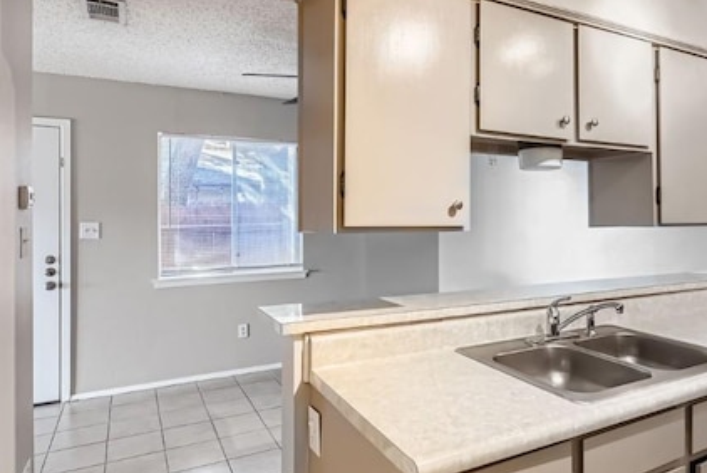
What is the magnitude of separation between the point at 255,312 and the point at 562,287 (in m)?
2.89

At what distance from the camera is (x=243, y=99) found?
4.23 metres

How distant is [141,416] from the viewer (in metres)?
3.52

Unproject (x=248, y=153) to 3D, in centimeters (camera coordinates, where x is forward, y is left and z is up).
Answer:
(437, 92, 74)

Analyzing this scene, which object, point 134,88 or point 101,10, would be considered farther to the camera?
point 134,88

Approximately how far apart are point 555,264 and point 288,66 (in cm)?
228

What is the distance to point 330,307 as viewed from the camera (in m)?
1.70

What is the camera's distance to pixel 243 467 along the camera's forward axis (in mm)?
2770

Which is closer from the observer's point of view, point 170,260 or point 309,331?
point 309,331

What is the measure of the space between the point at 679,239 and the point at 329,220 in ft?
7.59

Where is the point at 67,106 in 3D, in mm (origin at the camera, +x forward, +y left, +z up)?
(3739, 2111, 974)

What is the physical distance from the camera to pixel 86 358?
387 cm

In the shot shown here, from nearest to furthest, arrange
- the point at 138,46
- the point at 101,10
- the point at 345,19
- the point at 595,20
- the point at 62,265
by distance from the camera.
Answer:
the point at 345,19, the point at 595,20, the point at 101,10, the point at 138,46, the point at 62,265

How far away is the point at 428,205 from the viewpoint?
4.88ft

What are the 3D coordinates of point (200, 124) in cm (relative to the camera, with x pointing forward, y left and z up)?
(411, 126, 93)

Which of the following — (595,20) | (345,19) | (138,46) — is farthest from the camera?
(138,46)

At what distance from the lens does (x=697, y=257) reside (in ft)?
8.70

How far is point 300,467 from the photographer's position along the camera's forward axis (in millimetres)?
1593

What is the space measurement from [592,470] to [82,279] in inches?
147

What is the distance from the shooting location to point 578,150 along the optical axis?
192 centimetres

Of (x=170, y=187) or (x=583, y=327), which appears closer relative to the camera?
(x=583, y=327)

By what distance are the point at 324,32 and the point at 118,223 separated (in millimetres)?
3065

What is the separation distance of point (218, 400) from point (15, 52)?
270cm
